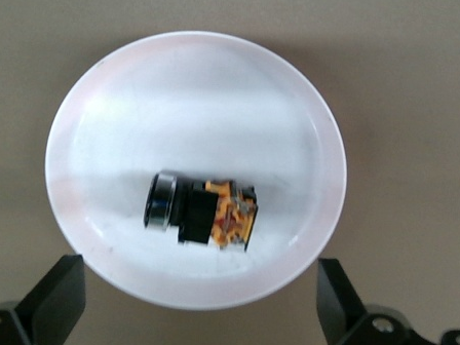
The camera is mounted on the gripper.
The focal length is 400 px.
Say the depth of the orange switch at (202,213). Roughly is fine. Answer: ~24 cm
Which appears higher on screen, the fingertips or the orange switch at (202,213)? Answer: the orange switch at (202,213)
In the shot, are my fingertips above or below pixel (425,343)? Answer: above
